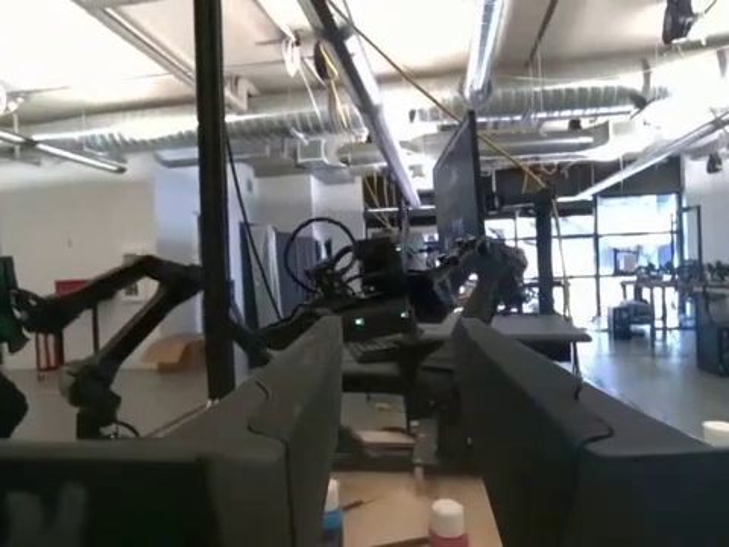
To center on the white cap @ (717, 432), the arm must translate right.
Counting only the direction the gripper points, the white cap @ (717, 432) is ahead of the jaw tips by 9.5 inches.
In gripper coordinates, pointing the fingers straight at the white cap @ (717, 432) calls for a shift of 11.4 inches right and 8.3 inches down.
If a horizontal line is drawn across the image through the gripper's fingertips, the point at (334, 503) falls below it.
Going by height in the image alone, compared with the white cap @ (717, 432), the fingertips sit higher.
